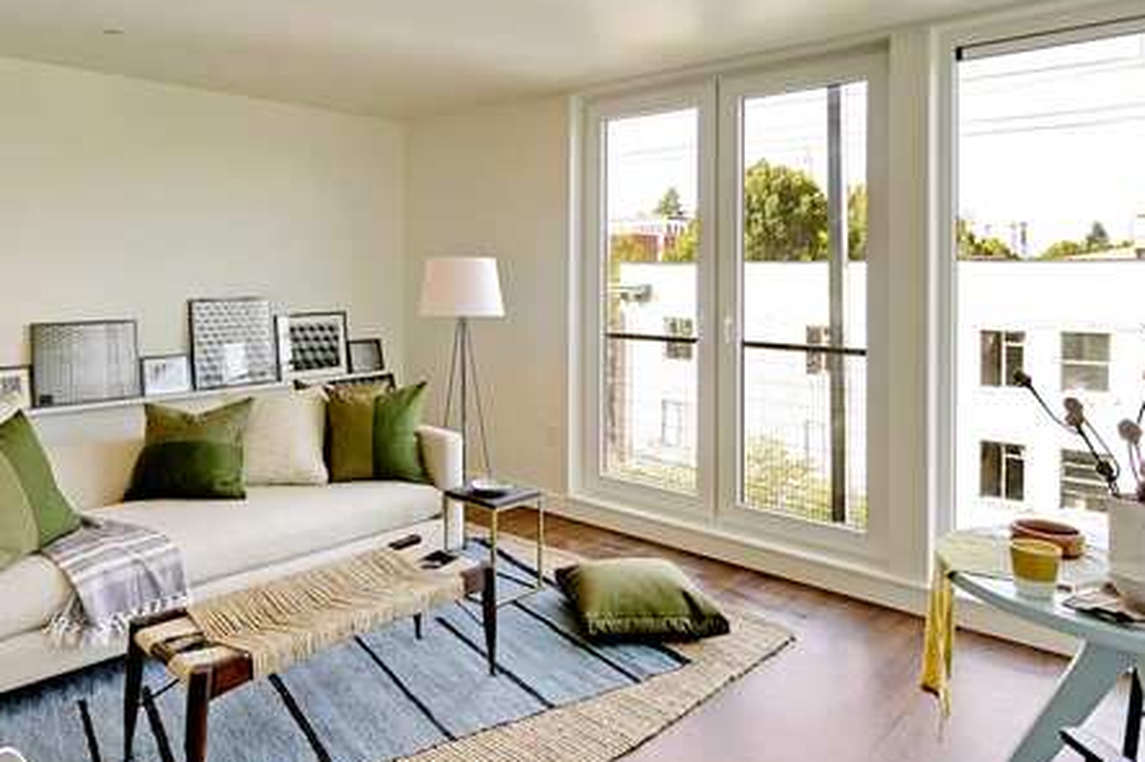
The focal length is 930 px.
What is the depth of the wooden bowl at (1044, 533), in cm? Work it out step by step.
Edge pixels: (1011, 523), (1084, 553)
Actual size ≈ 19.3 cm
Apparent size = √((1084 − 1011)² + (553 − 523)²) = 79 px
Distance from the camera = focal length × actual size ÷ apparent size = 930 × 19.3 ÷ 79 = 227.2 cm
